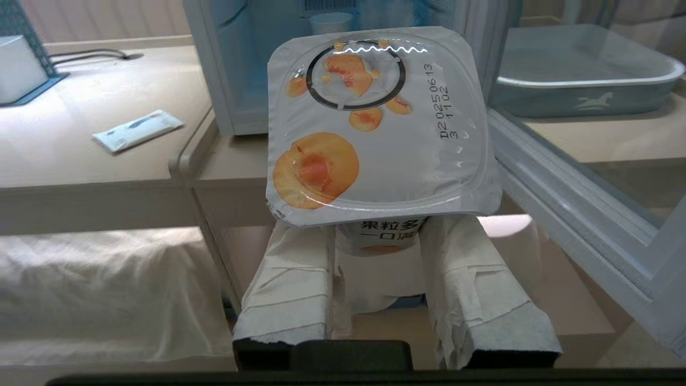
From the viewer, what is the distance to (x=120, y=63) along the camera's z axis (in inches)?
36.47

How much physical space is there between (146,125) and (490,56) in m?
0.560

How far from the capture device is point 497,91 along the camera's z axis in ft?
1.459

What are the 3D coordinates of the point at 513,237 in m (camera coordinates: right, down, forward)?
(0.350, 0.087, 0.718)

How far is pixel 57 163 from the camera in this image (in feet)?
1.763

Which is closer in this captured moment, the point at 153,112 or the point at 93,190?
the point at 93,190

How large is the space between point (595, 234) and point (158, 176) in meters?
0.523

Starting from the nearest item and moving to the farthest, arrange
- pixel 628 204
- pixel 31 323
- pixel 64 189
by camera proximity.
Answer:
pixel 628 204, pixel 64 189, pixel 31 323

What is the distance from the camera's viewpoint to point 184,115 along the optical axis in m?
0.645

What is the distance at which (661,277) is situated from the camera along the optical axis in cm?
24.7

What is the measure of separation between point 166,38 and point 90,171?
26.49 inches

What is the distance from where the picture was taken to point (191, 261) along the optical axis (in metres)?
0.777

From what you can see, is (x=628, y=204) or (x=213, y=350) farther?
(x=213, y=350)

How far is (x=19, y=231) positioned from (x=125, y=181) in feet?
0.734

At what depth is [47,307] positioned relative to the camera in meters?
0.828

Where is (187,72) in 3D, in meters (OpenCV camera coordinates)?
(-0.379, -0.297, 0.840)

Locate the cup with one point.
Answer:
(375,129)

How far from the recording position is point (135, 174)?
0.502 metres
